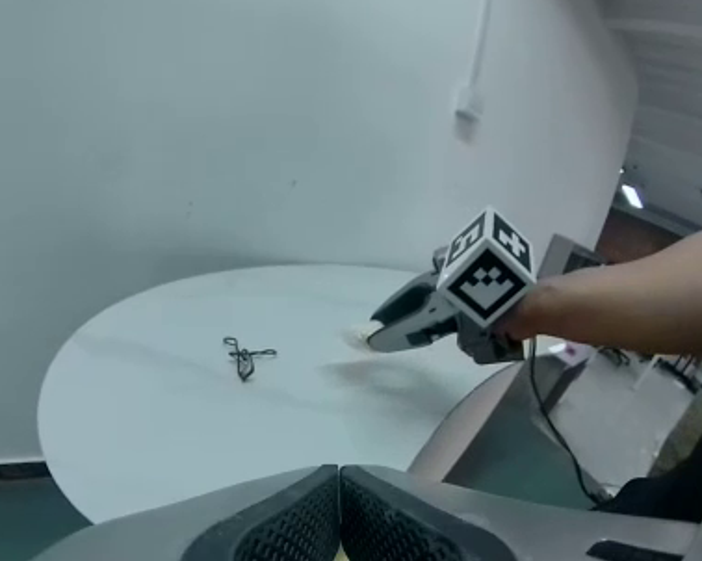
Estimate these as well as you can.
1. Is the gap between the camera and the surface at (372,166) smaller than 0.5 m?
no
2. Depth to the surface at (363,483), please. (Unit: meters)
The distance from the camera to the surface at (363,483) is 0.081 m.
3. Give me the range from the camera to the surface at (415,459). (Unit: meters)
From the lens, the surface at (415,459) is about 0.275 m away.
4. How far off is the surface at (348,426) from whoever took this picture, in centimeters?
The distance between the lens and the surface at (348,426) is 30.0 cm.
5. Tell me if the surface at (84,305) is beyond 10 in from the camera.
yes
